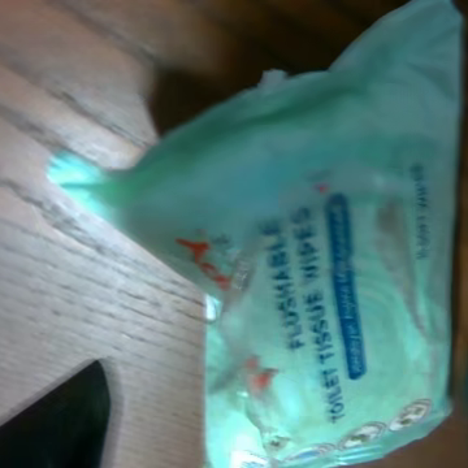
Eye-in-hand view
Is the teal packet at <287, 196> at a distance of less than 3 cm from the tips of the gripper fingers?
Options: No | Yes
No
